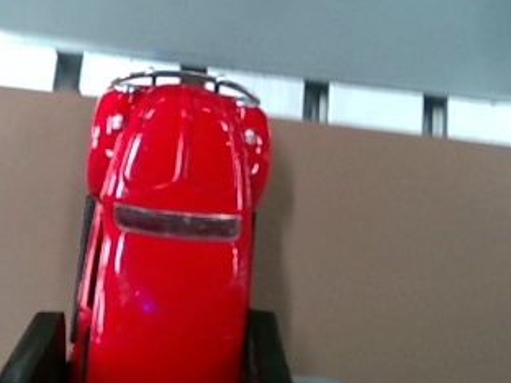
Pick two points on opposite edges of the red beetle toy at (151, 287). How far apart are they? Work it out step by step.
Real span ~ 3.8 cm
Endpoints: (77, 281), (247, 295)
Span in pixels = sqrt((247 - 77)**2 + (295 - 281)**2) = 171 px
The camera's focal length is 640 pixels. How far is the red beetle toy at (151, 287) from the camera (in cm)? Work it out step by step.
Distance = focal length * real span / span in pixels = 640 * 3.8 / 171 = 14.2 cm
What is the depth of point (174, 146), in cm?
14.5
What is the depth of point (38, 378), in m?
0.133
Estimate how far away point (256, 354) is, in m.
0.136
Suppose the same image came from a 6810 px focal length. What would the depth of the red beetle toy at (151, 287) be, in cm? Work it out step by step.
Distance = focal length * real span / span in pixels = 6810 * 3.8 / 171 = 151.3 cm
